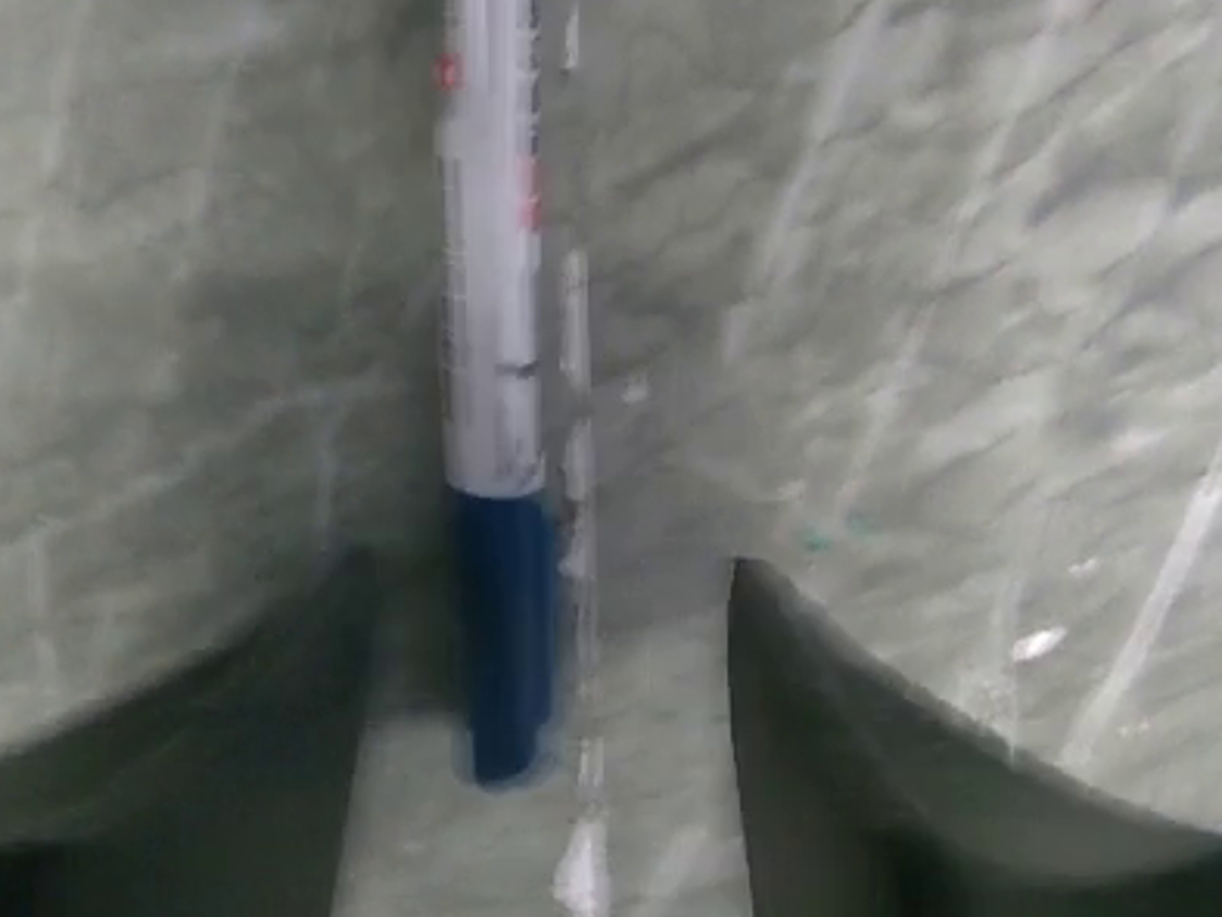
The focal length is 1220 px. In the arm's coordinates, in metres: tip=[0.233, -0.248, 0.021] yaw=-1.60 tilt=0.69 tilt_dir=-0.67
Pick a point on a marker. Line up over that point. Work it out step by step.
Marker: at (489, 129)
Going straight down, the gripper lands at: (536, 563)
Error right in the picture: about -0.003 m
Error up in the picture: about 0.053 m
Picture right, in the arm's axes = (cos(yaw), sin(yaw)) = (cos(-1.60), sin(-1.60)) = (-0.029, -1.000)
Picture up, in the arm's axes = (-sin(yaw), cos(yaw)) = (1.000, -0.029)
Move = error right * picture right + error up * picture up = -0.003 * (-0.029, -1.000) + 0.053 * (1.000, -0.029) = (0.053, 0.001) m
Goal = tip + move = (0.233, -0.248) + (0.053, 0.001) = (0.286, -0.247) m
Distance to move = sqrt(0.053^2 + 0.001^2) = 0.053 m
Already lined up (within 0.02 m)? 0.053 >= 0.02, so no
